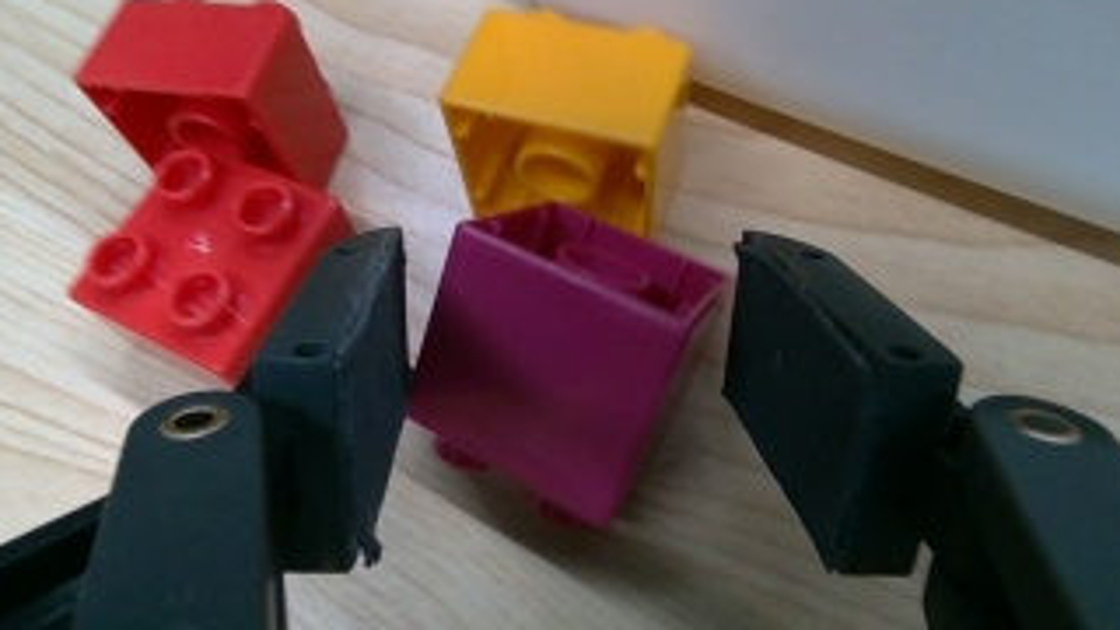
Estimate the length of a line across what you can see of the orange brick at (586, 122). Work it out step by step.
True size: about 3.0 cm
Opposite edges: (444, 104), (663, 132)
Apparent size = sqrt((663 - 444)^2 + (132 - 104)^2) = 221 px
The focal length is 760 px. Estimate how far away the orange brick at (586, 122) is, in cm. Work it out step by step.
Depth = focal length * true size / apparent size = 760 * 3.0 / 221 = 10.3 cm
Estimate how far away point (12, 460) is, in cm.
12.3
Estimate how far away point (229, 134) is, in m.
0.123
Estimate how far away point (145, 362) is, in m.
0.128
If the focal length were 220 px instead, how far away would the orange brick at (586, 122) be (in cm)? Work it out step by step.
Depth = focal length * true size / apparent size = 220 * 3.0 / 221 = 3.0 cm
